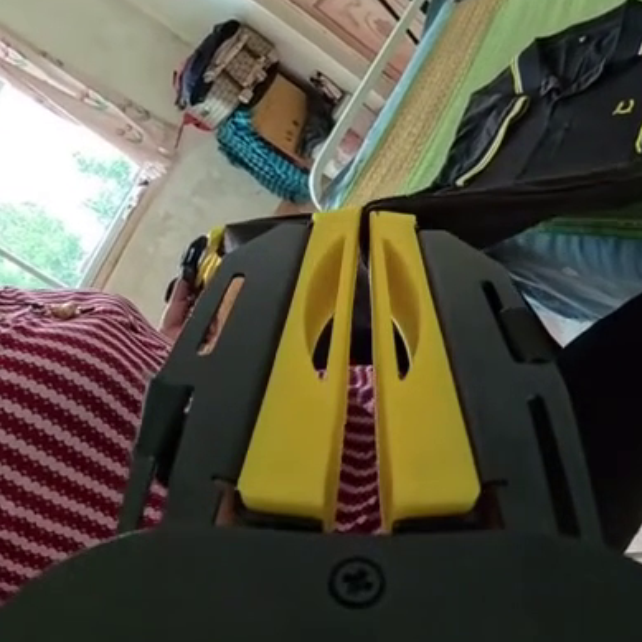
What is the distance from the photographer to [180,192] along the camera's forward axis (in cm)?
419.0

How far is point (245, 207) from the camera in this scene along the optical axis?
438.3cm

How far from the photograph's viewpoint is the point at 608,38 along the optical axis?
2.471 feet

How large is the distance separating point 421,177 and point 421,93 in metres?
0.492

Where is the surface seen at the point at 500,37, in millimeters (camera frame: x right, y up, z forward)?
(558, 867, 1184)

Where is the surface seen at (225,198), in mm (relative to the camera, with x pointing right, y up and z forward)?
(-944, 1156, 4338)

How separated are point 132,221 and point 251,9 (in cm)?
225.9

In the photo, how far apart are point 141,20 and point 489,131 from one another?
13.602ft

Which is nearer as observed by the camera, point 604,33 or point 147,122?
point 604,33

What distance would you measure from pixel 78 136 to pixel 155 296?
174.2 centimetres

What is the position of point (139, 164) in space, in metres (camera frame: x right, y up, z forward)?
(-1.709, 1.384, 3.952)

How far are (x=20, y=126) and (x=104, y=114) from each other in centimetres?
100.9

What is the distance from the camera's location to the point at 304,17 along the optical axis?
2.821 meters

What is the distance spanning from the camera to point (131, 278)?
13.909ft

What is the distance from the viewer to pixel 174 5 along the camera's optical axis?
3.337m

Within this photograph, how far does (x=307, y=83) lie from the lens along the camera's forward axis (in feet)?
11.614

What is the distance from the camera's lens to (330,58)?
9.871ft

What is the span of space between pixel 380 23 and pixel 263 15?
973mm

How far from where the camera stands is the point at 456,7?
1560 mm
